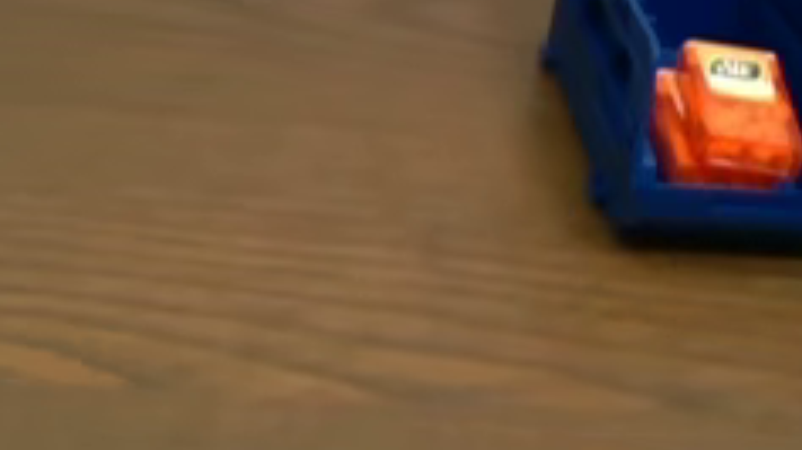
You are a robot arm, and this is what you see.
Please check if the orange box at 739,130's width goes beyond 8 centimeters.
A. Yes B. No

B.

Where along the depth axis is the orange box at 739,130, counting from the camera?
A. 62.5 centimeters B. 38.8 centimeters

B.

